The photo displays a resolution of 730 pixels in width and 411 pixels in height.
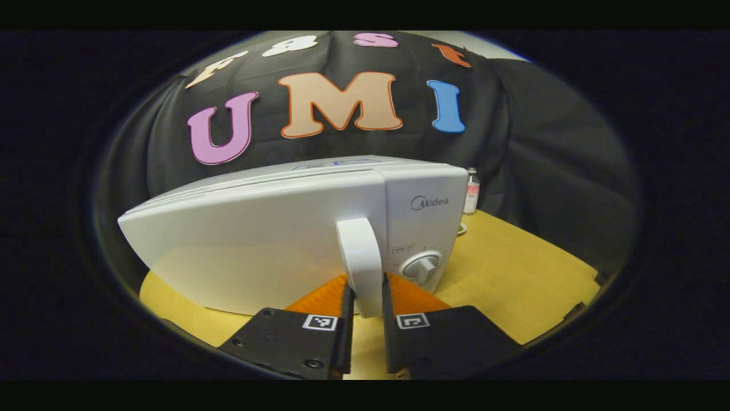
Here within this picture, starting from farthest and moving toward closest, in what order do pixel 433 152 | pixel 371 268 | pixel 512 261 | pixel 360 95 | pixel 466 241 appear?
pixel 433 152, pixel 360 95, pixel 466 241, pixel 512 261, pixel 371 268

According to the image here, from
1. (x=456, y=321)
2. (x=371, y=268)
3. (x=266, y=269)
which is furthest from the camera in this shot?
(x=266, y=269)

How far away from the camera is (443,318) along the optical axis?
0.064 m

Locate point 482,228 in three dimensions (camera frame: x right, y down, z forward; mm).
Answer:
(329, 64, 431)

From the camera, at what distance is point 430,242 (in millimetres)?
146

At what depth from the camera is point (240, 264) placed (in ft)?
0.399

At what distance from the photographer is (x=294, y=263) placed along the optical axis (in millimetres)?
127

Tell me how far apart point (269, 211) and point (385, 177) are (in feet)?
0.263

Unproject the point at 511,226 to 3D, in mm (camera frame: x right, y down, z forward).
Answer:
(440, 64, 411)

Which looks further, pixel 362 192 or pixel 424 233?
pixel 424 233

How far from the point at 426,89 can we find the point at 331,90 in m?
0.335

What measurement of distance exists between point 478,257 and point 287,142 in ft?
1.916

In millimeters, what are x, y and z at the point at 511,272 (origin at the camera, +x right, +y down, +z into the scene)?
(285, 141, 246)

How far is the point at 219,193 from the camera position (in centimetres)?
10.2

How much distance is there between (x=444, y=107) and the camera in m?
0.528

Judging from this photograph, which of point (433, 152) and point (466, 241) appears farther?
point (433, 152)

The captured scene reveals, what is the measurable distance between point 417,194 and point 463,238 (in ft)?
1.148

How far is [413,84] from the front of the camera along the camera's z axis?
1.539 feet

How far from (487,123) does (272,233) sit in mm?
824

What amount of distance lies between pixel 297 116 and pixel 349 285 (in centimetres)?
50.9

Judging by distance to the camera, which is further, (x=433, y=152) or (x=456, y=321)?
(x=433, y=152)

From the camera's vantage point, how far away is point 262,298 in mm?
142

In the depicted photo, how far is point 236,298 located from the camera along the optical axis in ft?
0.467
